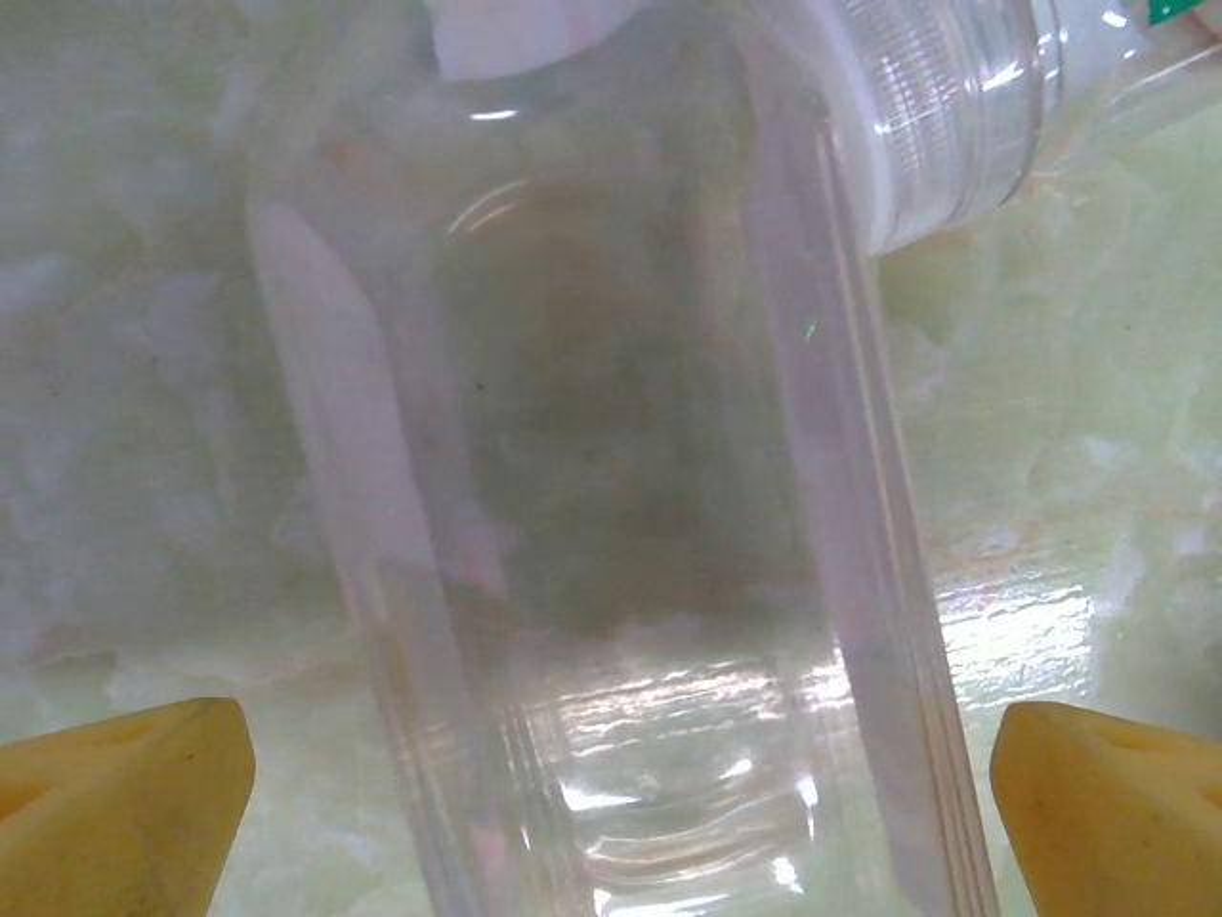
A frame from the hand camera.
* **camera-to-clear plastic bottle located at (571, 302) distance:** 12.4 centimetres.
